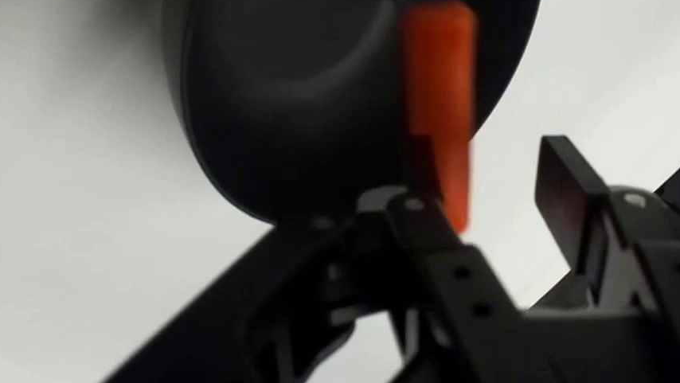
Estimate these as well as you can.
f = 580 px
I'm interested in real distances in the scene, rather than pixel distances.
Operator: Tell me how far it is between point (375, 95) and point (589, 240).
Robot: Approximately 18.5 centimetres.
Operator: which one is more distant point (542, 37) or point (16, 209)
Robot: That would be point (542, 37).
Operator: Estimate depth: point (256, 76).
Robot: Around 27.0 centimetres.
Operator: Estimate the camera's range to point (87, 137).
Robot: About 25.9 centimetres.
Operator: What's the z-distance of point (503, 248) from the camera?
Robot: Looks like 48.2 centimetres.
